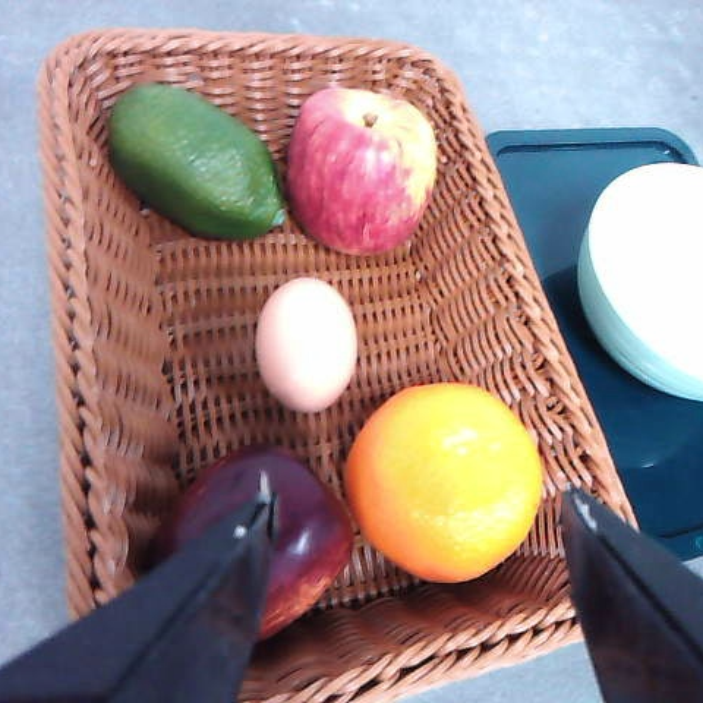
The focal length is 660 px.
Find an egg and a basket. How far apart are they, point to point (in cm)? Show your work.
Egg: at (306, 344), depth ≈ 27.3 cm
Basket: at (93, 280), depth ≈ 25.5 cm
Gap in the image plane ≈ 8.2 cm
Depth gap = 27.3 - 25.5 = 1.8 cm
Straight-line distance = √(gap in the image plane² + depth gap²) = √(8.2² + 1.8²) = 8.4 cm
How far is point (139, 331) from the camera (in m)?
0.28
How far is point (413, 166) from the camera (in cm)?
30.0
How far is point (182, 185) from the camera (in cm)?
29.0
